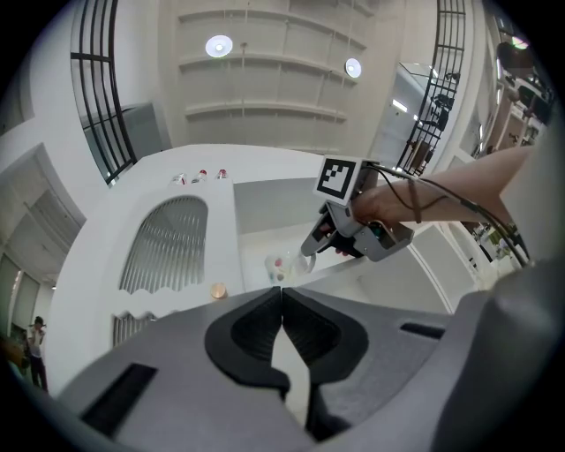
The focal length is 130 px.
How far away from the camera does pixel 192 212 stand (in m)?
0.277

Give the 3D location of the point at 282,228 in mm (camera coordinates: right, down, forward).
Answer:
(2, 21, 597)

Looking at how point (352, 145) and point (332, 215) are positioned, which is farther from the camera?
point (352, 145)

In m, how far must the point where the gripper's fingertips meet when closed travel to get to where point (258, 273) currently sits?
0.369

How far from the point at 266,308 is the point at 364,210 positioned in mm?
190

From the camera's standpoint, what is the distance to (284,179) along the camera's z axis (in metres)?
0.431

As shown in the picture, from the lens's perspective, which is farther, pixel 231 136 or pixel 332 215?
pixel 231 136

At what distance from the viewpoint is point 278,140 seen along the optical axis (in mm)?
4361

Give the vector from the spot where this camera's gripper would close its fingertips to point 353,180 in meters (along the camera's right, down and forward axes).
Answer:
(0.085, -0.110, 0.048)

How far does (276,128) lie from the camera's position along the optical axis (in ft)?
13.161

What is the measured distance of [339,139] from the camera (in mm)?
4891

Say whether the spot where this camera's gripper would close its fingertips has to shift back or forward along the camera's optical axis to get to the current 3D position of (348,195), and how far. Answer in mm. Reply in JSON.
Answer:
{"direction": "forward", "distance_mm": 52}

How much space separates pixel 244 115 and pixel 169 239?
15.679 feet

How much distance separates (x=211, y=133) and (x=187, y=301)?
16.240 ft

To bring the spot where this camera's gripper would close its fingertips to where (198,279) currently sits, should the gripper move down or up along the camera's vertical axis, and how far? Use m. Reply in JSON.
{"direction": "down", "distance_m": 0.033}

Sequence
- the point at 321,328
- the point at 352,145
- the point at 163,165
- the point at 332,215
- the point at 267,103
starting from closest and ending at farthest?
the point at 321,328
the point at 332,215
the point at 163,165
the point at 267,103
the point at 352,145

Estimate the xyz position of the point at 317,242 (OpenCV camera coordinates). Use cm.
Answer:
(6.3, 3.4, 23.6)

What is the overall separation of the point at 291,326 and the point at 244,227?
0.468m

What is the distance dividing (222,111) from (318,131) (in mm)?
3466

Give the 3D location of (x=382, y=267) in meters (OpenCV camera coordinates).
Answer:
(0.315, 0.140, 0.351)

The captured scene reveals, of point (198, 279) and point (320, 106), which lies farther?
point (320, 106)

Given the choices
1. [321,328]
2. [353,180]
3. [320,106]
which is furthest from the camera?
[320,106]

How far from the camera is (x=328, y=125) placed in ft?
14.282

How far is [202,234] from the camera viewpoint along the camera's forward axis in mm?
236

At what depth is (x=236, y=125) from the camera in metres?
3.562

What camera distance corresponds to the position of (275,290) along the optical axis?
97 mm

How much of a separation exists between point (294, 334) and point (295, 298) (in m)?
0.035
